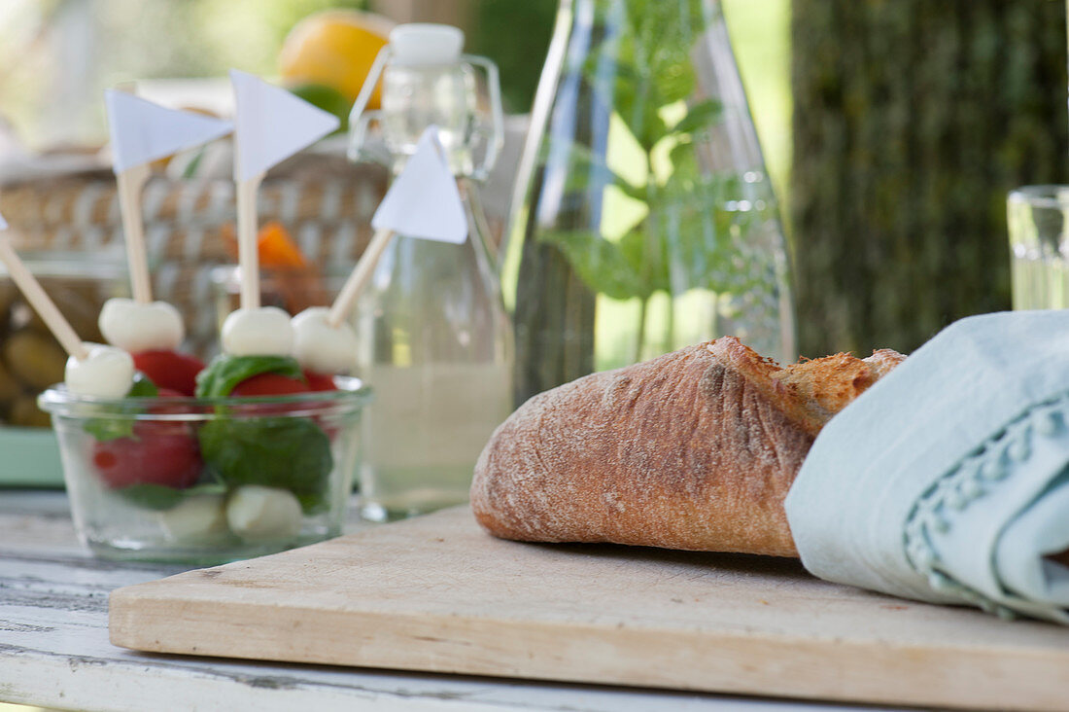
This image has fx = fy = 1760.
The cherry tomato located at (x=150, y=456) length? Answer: 32 millimetres
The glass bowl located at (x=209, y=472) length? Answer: 88 millimetres
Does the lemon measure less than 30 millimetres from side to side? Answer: no
